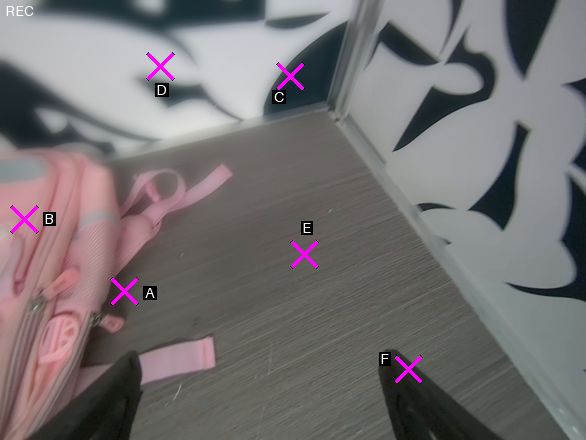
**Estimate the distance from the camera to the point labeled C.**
~42.0 cm

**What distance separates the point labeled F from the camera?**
~8.8 cm

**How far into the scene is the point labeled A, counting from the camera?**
~25.3 cm

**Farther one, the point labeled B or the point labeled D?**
the point labeled D

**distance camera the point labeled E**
~31.1 cm

